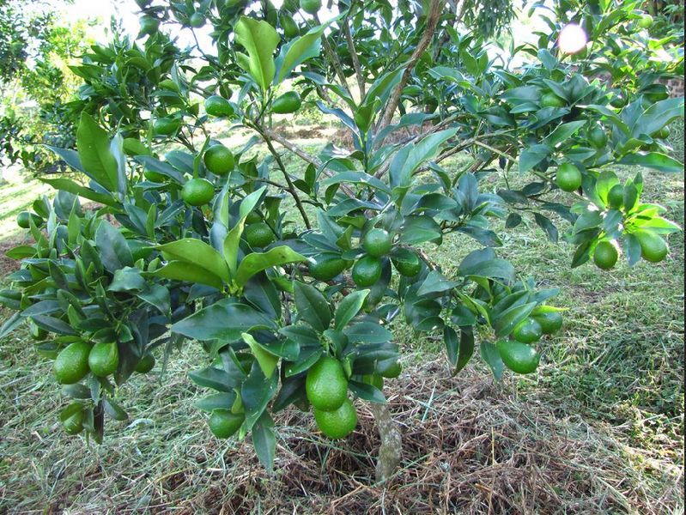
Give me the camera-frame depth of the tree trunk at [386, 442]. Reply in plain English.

The range from the camera to the tree trunk at [386, 442] is 39.4 in.

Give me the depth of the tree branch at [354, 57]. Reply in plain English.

The range from the camera to the tree branch at [354, 57] is 40.2 in.

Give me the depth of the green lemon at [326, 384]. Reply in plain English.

The range from the camera to the green lemon at [326, 384] is 21.4 in.

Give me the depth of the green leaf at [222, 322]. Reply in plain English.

The range from the camera to the green leaf at [222, 322] is 22.3 in.

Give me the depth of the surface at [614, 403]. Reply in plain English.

The range from the camera to the surface at [614, 403] is 49.3 in.

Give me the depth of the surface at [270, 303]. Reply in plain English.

The range from the camera to the surface at [270, 303] is 23.6 in.

